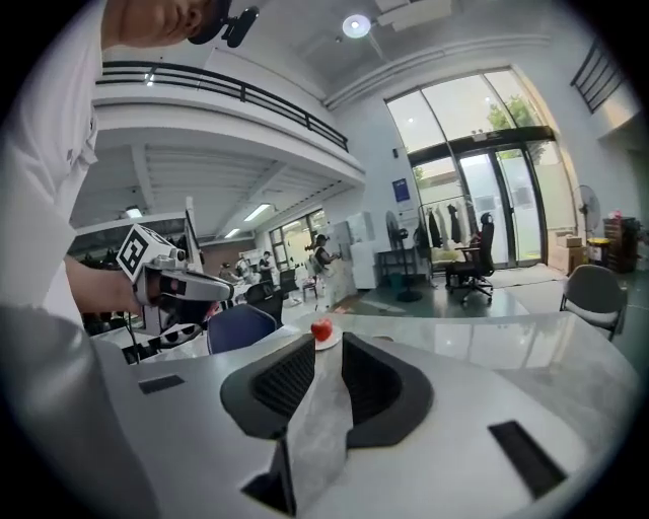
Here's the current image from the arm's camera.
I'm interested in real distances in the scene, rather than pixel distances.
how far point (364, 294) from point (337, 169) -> 8.1 feet
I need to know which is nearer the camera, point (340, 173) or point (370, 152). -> Point (340, 173)
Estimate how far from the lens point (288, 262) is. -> 17.0 feet
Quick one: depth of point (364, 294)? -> 10.1 feet
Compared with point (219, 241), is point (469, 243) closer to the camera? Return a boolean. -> True
